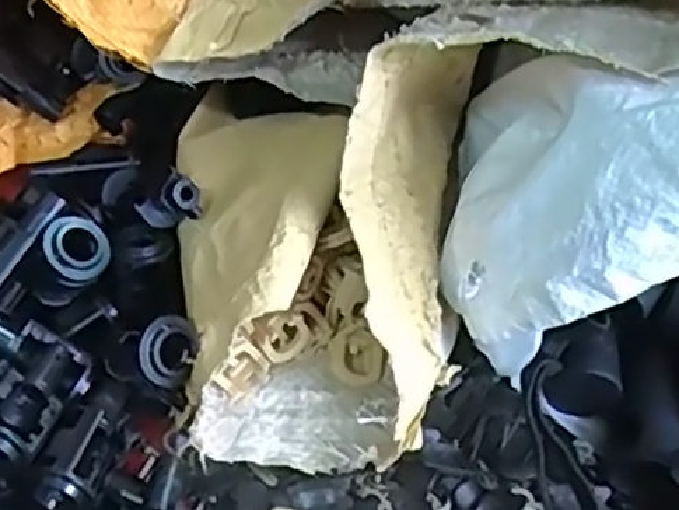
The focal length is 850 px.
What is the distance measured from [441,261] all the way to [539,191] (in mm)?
69

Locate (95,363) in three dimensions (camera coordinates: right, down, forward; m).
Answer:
(-0.097, 0.043, 0.338)

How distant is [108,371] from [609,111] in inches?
8.37

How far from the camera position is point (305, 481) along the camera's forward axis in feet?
1.116

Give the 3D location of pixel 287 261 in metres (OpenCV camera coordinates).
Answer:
(-0.019, 0.002, 0.320)

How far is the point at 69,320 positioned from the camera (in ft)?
1.182

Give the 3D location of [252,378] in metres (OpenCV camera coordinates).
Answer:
(-0.037, 0.052, 0.361)

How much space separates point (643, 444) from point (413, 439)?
0.091 m

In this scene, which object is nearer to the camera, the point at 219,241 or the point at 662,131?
the point at 662,131

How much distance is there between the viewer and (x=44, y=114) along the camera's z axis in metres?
0.436

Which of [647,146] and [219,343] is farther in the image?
[219,343]

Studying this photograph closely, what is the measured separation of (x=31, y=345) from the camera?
0.339m

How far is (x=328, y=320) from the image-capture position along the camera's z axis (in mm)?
373

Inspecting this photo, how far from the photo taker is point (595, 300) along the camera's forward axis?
0.292 metres

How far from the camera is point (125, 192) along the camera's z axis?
383mm

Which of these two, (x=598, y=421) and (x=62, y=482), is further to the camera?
(x=598, y=421)

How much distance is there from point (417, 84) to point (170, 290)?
0.135 metres

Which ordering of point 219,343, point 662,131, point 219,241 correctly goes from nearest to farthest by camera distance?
point 662,131 < point 219,343 < point 219,241

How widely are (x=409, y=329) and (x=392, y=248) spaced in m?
0.032

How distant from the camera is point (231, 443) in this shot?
0.342m

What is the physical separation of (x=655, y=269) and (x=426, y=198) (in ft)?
0.323

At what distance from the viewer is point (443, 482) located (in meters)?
0.343

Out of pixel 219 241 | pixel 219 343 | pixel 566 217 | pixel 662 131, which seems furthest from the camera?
pixel 219 241
